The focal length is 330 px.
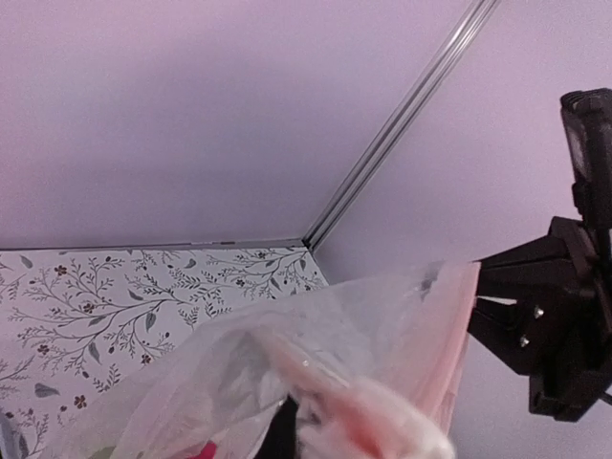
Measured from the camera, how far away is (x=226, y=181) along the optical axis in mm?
511

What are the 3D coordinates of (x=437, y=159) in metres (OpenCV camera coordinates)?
(0.244, -0.121, 0.551)

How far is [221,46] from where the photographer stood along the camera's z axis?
33.7cm

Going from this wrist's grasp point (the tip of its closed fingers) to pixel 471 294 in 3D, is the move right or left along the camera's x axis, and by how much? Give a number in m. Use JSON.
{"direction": "right", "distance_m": 0.077}

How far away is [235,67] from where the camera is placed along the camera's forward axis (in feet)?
1.209

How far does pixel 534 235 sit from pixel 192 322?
0.542 m

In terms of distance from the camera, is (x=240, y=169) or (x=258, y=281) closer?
(x=240, y=169)

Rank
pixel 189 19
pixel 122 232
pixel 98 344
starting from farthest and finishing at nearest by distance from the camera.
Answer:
pixel 122 232
pixel 98 344
pixel 189 19

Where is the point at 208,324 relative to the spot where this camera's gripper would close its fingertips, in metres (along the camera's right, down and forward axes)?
(-0.136, 0.091, 0.349)

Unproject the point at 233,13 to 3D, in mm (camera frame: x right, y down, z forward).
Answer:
(-79, -240, 312)

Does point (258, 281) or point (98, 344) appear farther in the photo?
point (258, 281)

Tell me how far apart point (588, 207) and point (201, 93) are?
1.312ft

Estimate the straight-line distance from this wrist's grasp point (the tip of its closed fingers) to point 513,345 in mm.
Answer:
114

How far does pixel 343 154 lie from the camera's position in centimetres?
60.6

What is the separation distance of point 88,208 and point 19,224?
0.371ft

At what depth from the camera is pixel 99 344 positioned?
346 millimetres

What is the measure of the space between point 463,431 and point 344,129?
2.008 feet

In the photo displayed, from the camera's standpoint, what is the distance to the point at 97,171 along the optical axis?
0.370 m

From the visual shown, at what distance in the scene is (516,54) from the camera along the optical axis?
0.423 m

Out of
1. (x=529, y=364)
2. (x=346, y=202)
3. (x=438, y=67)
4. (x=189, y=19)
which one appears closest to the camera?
(x=529, y=364)

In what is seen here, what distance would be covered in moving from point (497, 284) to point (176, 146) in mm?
406

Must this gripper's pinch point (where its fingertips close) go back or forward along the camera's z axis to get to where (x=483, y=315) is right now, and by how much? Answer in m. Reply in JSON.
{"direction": "forward", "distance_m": 0.060}

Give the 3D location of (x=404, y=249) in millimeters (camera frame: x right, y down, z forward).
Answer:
(195, 45, 604)

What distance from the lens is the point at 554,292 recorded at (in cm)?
11.2

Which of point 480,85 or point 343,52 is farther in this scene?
point 480,85

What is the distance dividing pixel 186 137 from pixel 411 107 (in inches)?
15.97

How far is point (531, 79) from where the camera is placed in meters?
0.412
